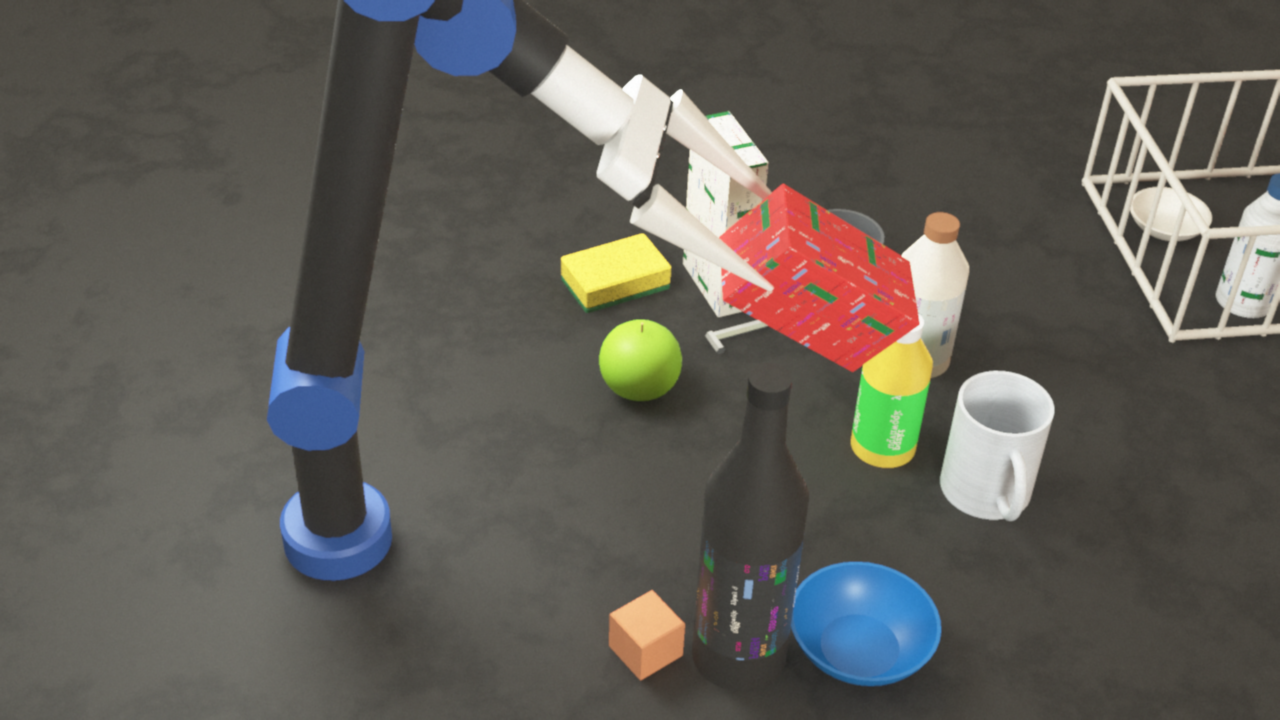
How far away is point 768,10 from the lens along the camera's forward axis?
81.65 inches

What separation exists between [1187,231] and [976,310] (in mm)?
280

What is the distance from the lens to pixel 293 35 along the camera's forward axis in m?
2.00

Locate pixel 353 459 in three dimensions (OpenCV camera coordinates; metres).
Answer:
(-0.229, 0.079, 1.310)

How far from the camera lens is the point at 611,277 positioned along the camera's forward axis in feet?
5.32

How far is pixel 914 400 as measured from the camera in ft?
4.68

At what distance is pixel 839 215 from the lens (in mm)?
1608

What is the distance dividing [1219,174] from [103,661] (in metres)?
1.27

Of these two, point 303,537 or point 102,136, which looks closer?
point 303,537

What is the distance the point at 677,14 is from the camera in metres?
2.06

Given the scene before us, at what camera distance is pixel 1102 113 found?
174.8 centimetres

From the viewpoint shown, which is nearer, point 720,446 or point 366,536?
point 366,536

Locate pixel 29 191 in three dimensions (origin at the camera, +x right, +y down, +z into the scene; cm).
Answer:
(-65.0, -17.9, 174.5)

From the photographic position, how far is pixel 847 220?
1610 millimetres

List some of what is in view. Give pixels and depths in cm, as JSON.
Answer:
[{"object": "block", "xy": [646, 634], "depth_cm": 127.6}, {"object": "hex key", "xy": [731, 333], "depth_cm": 160.0}]

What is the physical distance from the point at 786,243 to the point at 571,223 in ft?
1.98

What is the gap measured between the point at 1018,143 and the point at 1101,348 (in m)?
0.35

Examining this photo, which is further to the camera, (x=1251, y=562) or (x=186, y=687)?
(x=1251, y=562)
